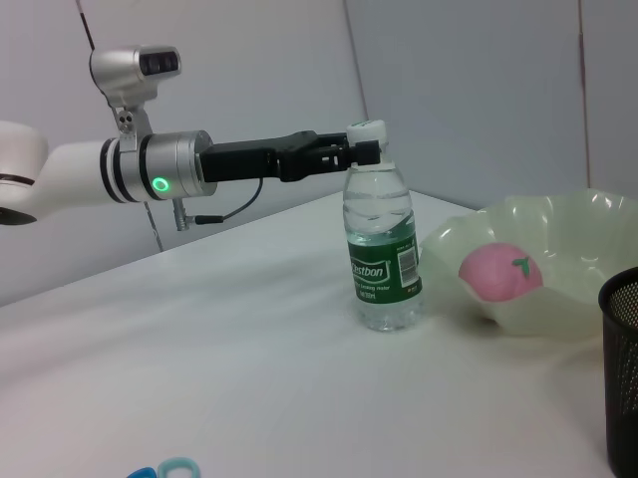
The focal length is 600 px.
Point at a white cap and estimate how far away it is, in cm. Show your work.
Pixel: (365, 126)
Opposite edges: (348, 138), (385, 134)
Size in the image = √((385 - 348)² + (138 - 134)²) = 37 px
True size ≈ 3.0 cm
Distance = focal length · true size / size in the image = 600 · 3.0 / 37 = 48.6 cm
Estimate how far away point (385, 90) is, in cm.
87.1
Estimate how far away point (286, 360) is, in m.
0.529
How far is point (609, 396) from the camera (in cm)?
33.5
